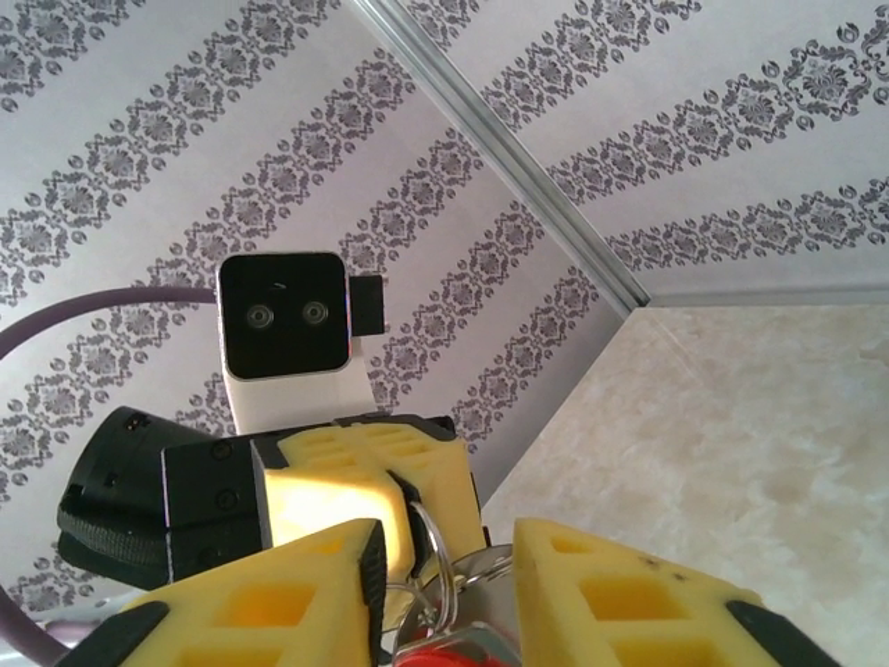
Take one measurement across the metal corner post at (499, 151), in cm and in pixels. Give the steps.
Real size: about 4.6 cm
Endpoints: (489, 160), (515, 138)
Apparent size = sqrt((515 - 489)^2 + (160 - 138)^2) = 34 px
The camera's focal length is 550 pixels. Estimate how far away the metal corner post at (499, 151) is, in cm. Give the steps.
Depth = focal length * real size / apparent size = 550 * 4.6 / 34 = 74.4 cm
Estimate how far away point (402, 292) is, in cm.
73.6
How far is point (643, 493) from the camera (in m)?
0.542
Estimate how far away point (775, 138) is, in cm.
48.5
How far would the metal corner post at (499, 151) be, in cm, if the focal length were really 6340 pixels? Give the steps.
Depth = focal length * real size / apparent size = 6340 * 4.6 / 34 = 857.8 cm
